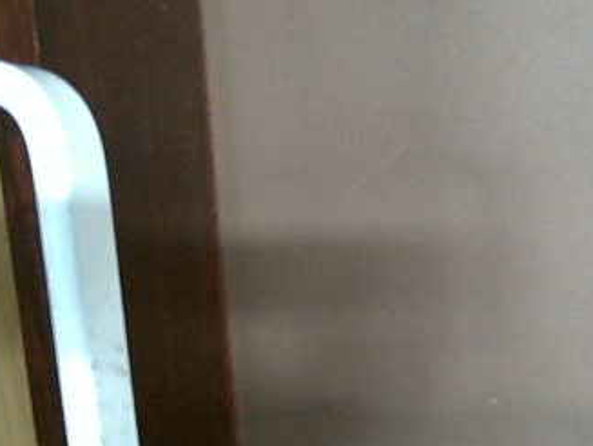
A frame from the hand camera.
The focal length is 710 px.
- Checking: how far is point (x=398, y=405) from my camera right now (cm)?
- 27.0 cm from the camera.
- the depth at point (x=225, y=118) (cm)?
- I'd estimate 28.5 cm.
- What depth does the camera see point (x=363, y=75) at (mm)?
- Depth: 263 mm.
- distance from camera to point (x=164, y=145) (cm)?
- I'd estimate 24.7 cm.
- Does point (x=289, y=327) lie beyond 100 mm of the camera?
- yes
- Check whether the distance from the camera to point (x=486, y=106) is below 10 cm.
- no
